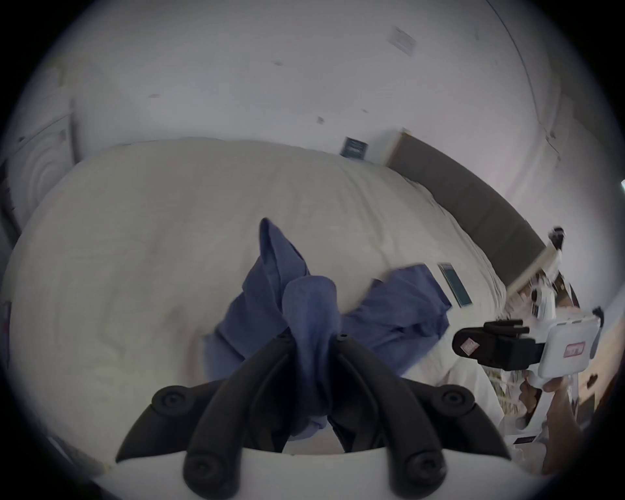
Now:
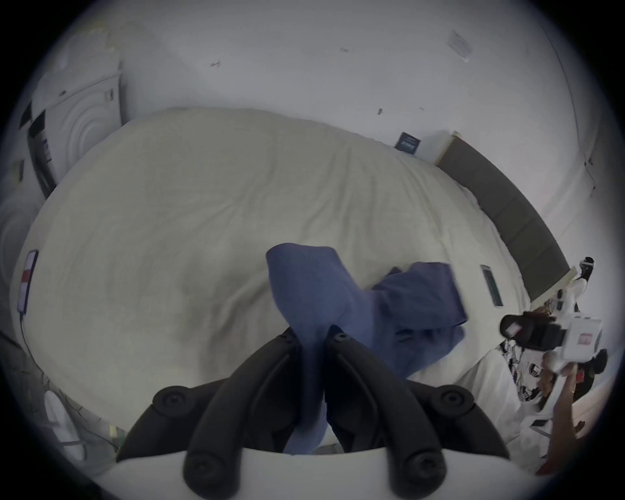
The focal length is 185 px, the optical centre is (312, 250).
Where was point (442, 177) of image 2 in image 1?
[392, 178]
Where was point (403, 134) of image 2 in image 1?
[348, 139]
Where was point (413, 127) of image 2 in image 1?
[357, 130]
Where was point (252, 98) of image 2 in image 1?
[189, 125]
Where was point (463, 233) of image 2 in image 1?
[414, 235]
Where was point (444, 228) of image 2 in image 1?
[387, 234]
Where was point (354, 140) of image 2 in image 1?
[290, 154]
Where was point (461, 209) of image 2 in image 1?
[412, 207]
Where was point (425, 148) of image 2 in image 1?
[374, 151]
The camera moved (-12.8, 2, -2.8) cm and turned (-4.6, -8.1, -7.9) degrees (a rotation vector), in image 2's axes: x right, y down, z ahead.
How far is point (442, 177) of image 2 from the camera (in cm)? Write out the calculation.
Same point in image 1: (392, 178)
Lens distortion: too large to triangulate
Estimated depth ≈ 89.0 cm
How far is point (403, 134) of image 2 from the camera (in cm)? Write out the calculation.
Same point in image 1: (348, 139)
Lens distortion: too large to triangulate
Estimated depth ≈ 100.3 cm
